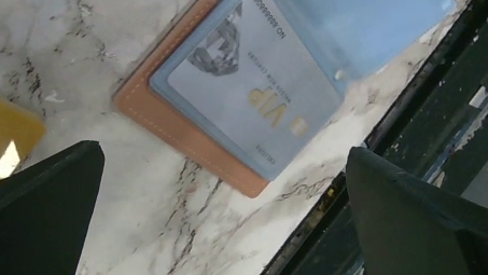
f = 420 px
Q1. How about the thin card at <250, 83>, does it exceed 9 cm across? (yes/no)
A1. no

